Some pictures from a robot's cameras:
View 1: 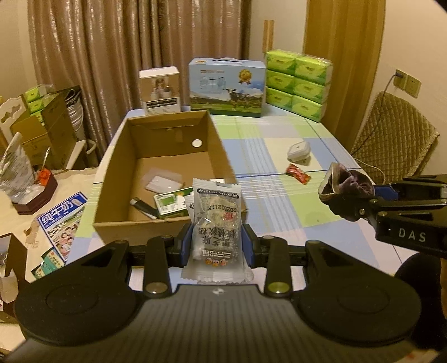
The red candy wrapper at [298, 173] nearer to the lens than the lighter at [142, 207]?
Nope
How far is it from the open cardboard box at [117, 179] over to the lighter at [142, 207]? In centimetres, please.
8 cm
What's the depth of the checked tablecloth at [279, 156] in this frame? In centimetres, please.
59 cm
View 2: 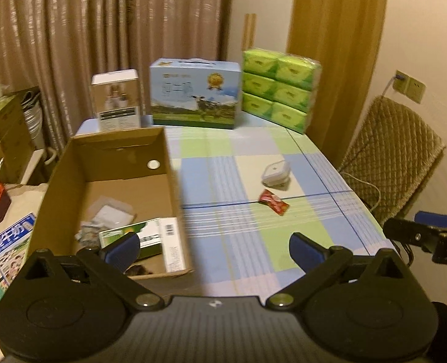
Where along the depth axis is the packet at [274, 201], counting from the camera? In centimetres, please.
50 cm
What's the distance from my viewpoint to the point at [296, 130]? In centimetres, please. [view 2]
78 cm
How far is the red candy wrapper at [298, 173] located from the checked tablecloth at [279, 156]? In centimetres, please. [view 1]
9 cm
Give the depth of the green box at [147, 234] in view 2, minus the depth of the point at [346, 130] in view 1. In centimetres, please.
-68 cm
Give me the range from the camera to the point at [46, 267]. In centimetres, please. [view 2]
7 cm
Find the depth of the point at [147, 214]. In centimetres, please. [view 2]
45 cm
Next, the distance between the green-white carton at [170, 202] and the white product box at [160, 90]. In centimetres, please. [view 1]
44 cm
